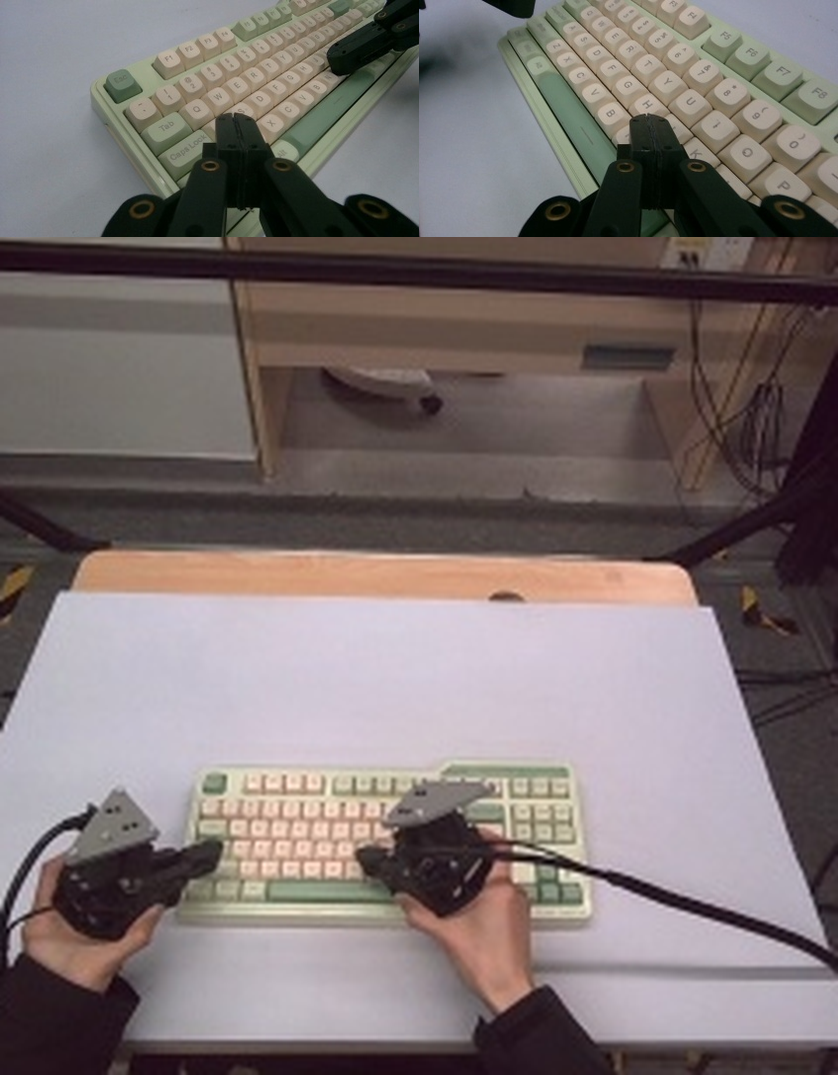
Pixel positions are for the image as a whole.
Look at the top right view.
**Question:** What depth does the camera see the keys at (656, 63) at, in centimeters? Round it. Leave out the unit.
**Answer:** 13

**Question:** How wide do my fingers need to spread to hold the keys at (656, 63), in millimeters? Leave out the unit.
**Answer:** 17

